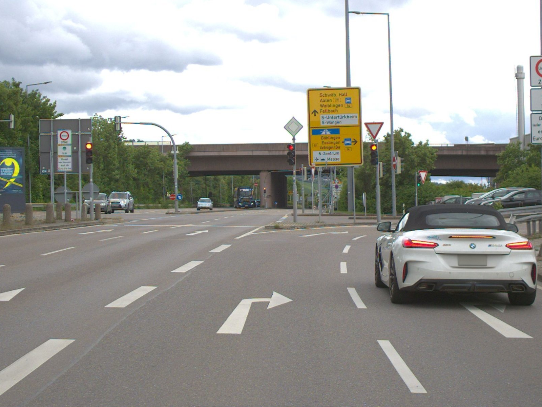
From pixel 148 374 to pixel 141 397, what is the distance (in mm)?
972

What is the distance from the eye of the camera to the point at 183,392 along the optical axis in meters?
8.61

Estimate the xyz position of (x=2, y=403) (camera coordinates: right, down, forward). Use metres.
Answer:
(-1.89, 1.39, 8.12)

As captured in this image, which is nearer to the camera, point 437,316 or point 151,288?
point 437,316

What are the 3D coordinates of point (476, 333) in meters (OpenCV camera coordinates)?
(2.20, 1.38, 12.46)

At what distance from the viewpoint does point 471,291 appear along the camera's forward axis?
14.1 metres

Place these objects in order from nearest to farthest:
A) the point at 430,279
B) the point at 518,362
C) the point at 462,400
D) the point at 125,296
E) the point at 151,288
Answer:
the point at 462,400
the point at 518,362
the point at 430,279
the point at 125,296
the point at 151,288

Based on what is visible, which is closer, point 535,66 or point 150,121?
point 535,66

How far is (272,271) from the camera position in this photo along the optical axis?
2092 centimetres

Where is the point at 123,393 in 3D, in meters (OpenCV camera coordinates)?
(-1.09, 1.40, 8.59)

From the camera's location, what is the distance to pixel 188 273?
2013cm

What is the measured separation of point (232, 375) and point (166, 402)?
120 centimetres

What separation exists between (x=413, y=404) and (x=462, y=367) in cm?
182

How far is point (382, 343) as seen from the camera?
11502 mm

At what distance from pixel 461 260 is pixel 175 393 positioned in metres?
6.35

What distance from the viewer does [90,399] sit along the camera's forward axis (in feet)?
27.2

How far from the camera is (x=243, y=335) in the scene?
11987 millimetres

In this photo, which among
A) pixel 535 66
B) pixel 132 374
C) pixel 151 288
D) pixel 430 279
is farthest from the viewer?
pixel 535 66

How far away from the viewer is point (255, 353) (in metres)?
10.7

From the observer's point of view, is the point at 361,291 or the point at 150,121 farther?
the point at 150,121

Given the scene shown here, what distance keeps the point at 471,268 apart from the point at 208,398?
6541 mm

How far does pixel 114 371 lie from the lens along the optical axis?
9.60 m

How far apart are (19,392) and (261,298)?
7603 mm
